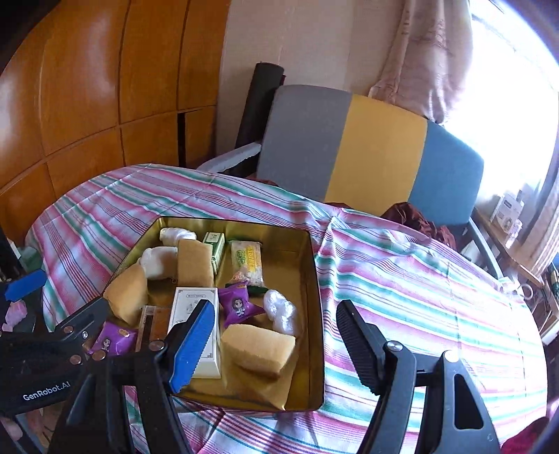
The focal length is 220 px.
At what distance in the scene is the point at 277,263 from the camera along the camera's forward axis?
362 millimetres

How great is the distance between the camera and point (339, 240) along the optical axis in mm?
440

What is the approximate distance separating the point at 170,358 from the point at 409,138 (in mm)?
1049

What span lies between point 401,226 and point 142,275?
58.7 cm

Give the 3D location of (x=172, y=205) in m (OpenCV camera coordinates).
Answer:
(-0.249, -0.092, 0.473)

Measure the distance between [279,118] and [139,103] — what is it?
2.266 ft

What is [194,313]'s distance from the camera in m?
0.100

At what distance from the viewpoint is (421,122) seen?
67.9 centimetres

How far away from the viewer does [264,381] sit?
0.691 feet

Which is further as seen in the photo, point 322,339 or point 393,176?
point 393,176

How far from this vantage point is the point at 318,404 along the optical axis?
0.517 feet

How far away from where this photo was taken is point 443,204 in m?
0.759

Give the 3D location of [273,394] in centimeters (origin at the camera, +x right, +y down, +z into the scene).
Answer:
(-0.2, 17.1, 19.9)

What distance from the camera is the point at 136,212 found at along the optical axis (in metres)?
0.435

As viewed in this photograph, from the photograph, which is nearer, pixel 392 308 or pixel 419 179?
pixel 392 308

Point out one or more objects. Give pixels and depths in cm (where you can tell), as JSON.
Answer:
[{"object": "purple packet", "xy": [239, 305], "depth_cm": 25.1}, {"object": "clear wad", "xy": [280, 310]}, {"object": "sponge block", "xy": [257, 346], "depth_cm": 18.5}]

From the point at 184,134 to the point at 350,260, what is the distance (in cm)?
113.8

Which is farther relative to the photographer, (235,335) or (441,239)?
(441,239)
